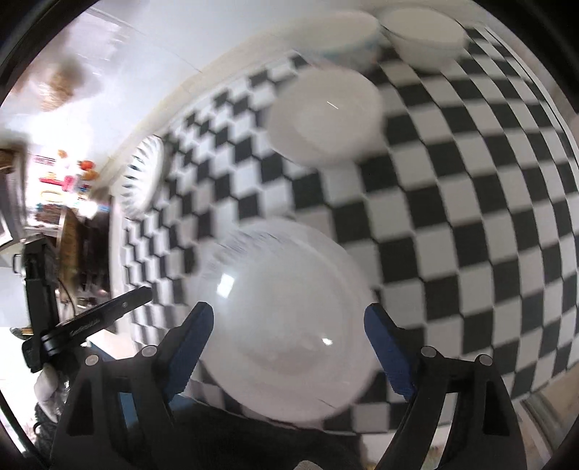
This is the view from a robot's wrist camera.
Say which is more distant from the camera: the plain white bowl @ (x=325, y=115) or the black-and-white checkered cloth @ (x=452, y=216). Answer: plain white bowl
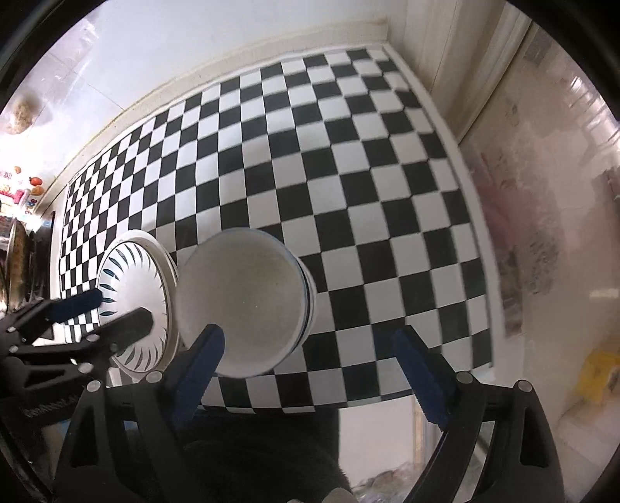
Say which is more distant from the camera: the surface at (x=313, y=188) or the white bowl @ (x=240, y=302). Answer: surface at (x=313, y=188)
